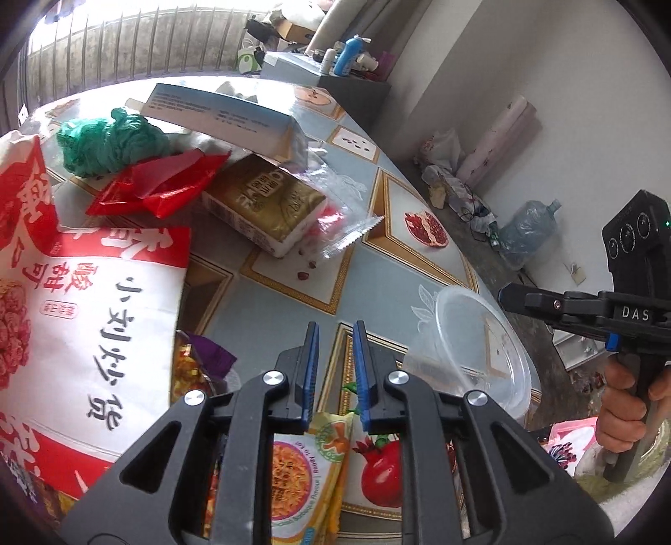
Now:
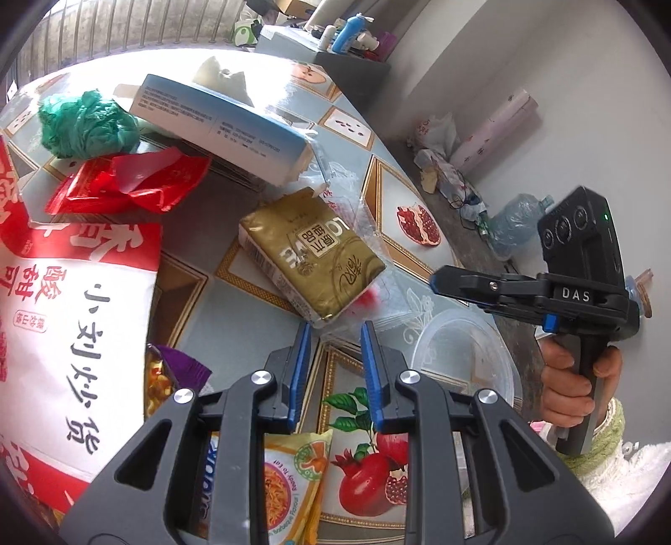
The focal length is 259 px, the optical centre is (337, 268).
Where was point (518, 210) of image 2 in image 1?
[527, 217]
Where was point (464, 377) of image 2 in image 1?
[479, 368]
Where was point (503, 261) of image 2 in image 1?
[516, 270]
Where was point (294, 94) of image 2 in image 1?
[302, 115]
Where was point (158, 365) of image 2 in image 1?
[186, 348]
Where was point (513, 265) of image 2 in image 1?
[526, 273]
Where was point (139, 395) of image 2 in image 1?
[166, 375]
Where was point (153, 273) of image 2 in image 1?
[183, 269]
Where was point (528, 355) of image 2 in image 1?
[547, 361]
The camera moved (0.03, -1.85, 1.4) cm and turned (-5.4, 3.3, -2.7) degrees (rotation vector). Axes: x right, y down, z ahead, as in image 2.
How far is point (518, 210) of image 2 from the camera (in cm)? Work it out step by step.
In image 1: (527, 217)
Lens distortion: too large to triangulate
Depth ≈ 112.6 cm
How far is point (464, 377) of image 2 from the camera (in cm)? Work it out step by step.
In image 1: (479, 368)
Lens distortion: too large to triangulate
Depth ≈ 18.2 cm
